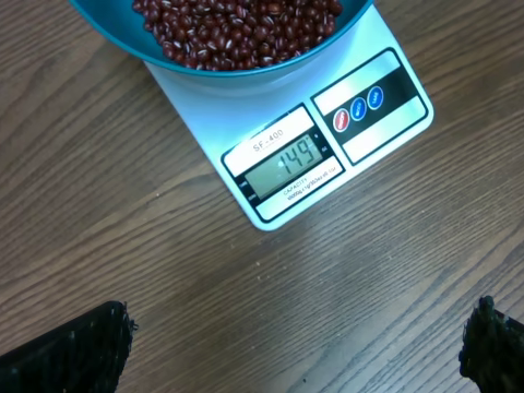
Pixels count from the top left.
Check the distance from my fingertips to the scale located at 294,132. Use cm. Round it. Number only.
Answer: 17
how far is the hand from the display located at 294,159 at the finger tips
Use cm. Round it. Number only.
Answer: 16
